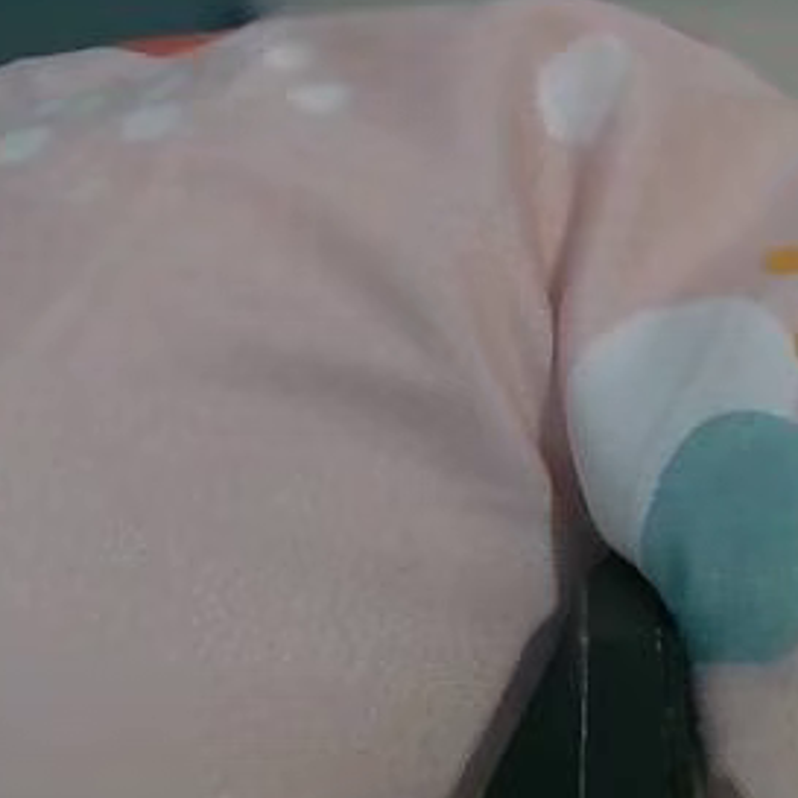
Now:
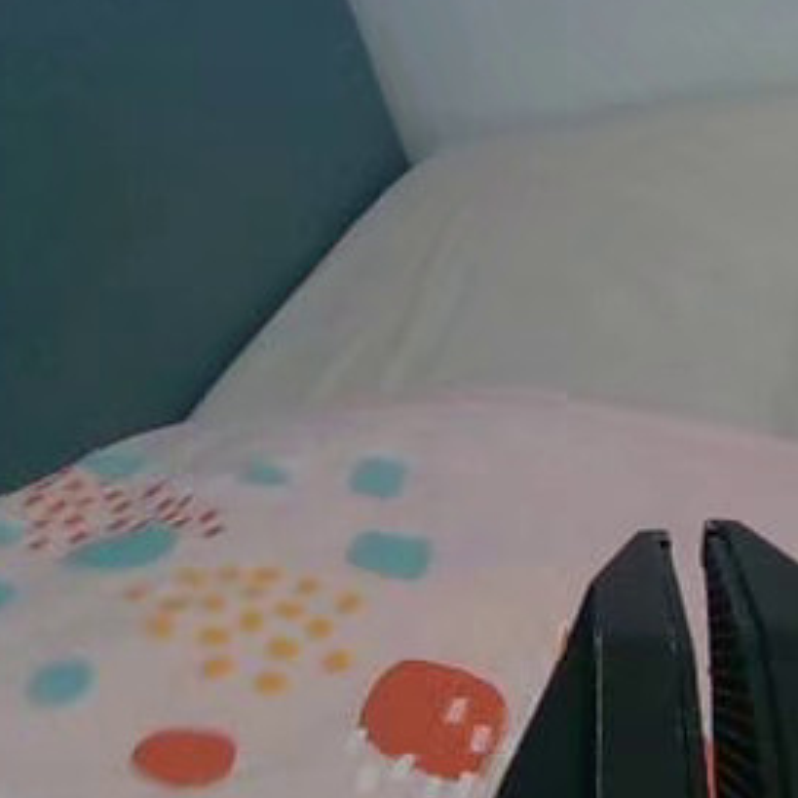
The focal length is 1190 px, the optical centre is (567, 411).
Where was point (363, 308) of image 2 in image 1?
hidden
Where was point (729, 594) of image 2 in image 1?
on the gripper
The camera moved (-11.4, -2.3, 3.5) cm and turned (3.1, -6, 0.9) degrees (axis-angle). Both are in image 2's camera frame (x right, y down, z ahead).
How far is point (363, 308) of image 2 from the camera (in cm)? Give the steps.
In image 1: hidden, so can't triangulate
Depth by eye ≈ 83.2 cm
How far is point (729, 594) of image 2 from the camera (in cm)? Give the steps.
In image 1: it moves with the camera, so can't triangulate
Depth by eye ≈ 9.3 cm
